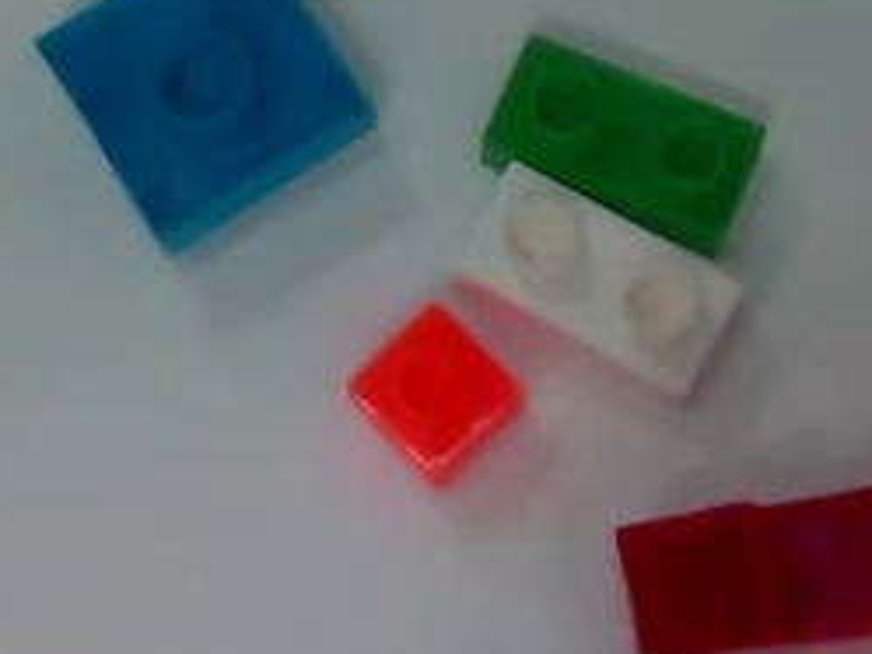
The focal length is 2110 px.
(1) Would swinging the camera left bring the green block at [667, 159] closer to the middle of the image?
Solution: No
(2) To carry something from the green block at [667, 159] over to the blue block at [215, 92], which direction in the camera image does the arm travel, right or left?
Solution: Left
